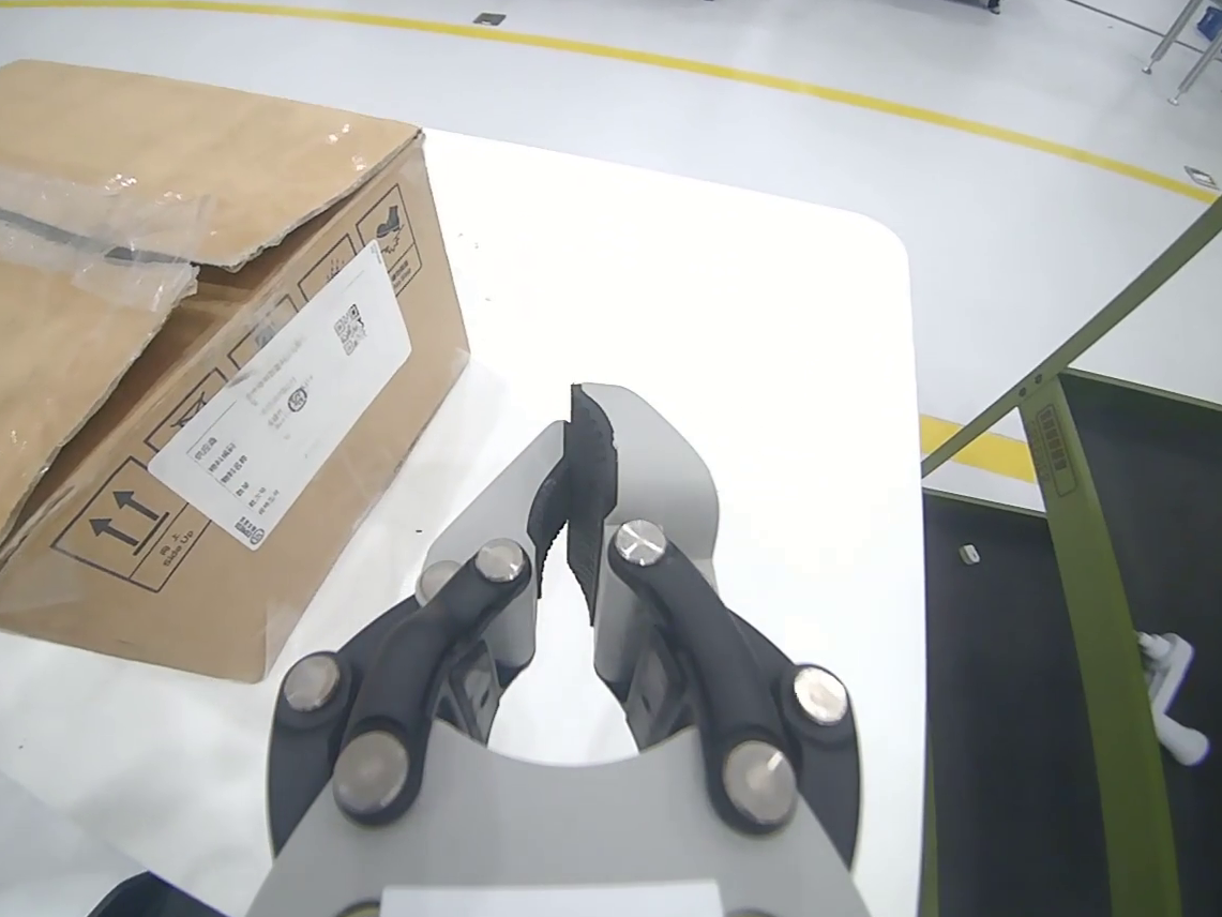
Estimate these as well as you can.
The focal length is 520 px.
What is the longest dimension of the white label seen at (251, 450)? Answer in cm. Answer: approximately 12.5 centimeters
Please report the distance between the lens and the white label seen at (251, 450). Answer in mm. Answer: approximately 201 millimeters
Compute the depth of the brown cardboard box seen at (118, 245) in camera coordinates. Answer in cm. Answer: approximately 17.8 centimeters
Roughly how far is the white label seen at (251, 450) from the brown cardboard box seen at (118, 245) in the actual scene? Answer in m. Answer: approximately 0.086 meters
